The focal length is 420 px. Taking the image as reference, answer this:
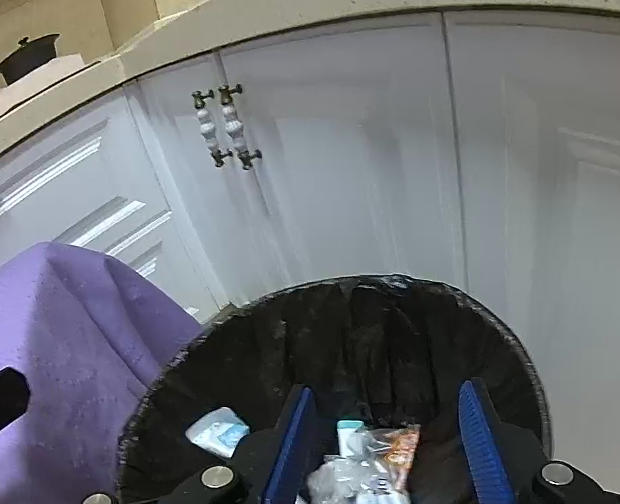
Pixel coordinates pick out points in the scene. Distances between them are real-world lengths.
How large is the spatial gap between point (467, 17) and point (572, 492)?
0.907 ft

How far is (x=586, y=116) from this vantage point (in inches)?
8.14

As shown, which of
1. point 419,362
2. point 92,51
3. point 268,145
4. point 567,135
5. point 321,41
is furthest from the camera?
point 92,51

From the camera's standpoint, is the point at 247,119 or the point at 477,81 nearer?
the point at 477,81

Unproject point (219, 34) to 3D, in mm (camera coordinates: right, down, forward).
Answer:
(-111, -246, 429)

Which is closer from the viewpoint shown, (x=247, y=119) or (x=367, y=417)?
(x=367, y=417)

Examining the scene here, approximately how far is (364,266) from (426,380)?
0.205 meters

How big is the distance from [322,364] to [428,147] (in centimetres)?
20.5

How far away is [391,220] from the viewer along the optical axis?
1.377ft

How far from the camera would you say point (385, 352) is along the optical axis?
1.103ft

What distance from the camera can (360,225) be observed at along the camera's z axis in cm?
46.6

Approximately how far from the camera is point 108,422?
0.299 meters

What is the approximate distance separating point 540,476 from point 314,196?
0.457 m

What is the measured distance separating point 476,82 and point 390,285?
0.161 metres

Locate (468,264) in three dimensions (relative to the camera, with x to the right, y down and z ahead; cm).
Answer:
(14.3, 1.0, 36.5)

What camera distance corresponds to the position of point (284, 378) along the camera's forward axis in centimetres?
35.3

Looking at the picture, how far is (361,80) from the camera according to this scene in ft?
1.139

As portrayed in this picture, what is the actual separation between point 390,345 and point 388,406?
0.070 m

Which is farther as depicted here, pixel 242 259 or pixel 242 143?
pixel 242 259

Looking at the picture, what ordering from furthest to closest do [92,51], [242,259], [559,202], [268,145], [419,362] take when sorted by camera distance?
[92,51] → [242,259] → [268,145] → [419,362] → [559,202]

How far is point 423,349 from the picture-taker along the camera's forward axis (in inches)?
12.32

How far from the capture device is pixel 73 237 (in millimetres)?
816

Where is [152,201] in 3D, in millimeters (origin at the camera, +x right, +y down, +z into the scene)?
(-365, -120, 924)
